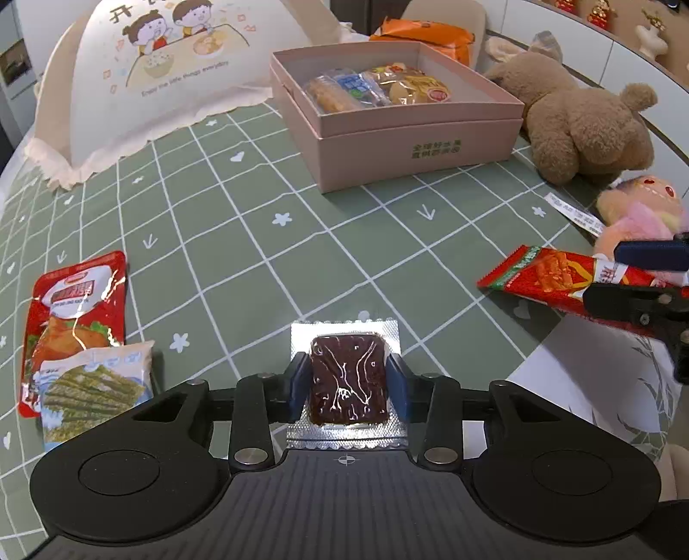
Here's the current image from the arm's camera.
### Identify whichever of the surface at 246,128 and the surface at 585,396 lies farther from the camera.
surface at 246,128

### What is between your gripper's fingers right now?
A small packet with a shiny dark brown middle and silver crimped edges is between my fingers.

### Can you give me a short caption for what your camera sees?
A black gripper reaches over a green checked tablecloth scattered with snack packets, with an open box and plush toys behind.

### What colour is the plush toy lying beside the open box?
The plush toy beside the box is brown.

### depth of the green worktop @ 241,258
[centimetres] Just the number.
21.1

